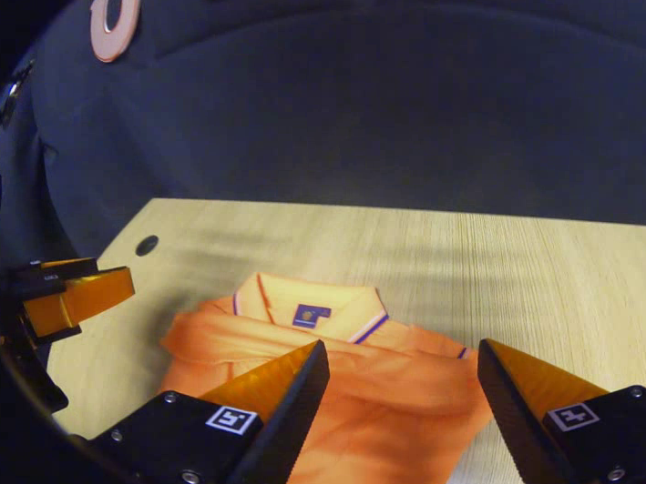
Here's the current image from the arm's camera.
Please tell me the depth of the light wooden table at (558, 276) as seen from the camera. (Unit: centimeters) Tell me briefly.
26.0 centimeters from the camera.
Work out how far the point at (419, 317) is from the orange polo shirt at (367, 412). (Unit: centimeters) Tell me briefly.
roughly 12.3 centimeters
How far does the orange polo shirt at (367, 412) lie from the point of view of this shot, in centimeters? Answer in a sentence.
The orange polo shirt at (367, 412) sits about 21.5 centimeters away.
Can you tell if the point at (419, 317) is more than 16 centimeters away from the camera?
yes
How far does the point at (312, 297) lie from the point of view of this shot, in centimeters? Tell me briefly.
Roughly 32.3 centimeters from the viewpoint.
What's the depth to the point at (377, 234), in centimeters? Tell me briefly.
Maybe 38.6 centimeters.
